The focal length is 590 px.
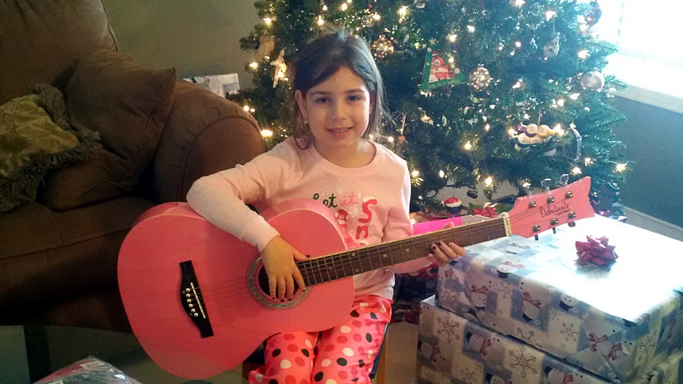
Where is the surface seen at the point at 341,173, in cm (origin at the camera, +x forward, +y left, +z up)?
(131, 0, 4)

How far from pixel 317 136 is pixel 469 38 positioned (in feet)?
2.35

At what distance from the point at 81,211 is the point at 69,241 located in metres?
0.11

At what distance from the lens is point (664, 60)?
2.64 metres

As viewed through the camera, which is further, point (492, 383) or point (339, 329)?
point (492, 383)

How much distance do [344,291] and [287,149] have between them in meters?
0.34

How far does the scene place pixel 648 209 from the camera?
8.18 ft

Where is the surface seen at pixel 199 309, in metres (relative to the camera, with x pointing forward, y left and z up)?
(1.18, 0.28, -0.23)

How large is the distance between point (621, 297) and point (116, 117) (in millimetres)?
1336

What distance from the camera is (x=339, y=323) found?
4.03ft

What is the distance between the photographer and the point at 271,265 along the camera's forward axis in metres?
1.12

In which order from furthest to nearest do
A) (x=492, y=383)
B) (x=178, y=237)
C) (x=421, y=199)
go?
(x=421, y=199) > (x=492, y=383) > (x=178, y=237)

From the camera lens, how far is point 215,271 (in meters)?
1.18

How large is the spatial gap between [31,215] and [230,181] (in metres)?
0.62

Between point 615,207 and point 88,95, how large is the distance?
1.87 meters

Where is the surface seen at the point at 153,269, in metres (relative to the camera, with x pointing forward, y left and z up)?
(1.18, 0.37, -0.15)

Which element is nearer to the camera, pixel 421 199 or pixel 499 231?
pixel 499 231

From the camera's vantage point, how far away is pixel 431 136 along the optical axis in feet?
6.41

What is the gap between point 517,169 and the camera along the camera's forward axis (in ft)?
6.63

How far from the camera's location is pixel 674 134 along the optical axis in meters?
2.34

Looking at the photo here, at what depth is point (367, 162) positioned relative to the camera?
134 centimetres

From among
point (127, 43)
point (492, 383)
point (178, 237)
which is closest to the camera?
point (178, 237)
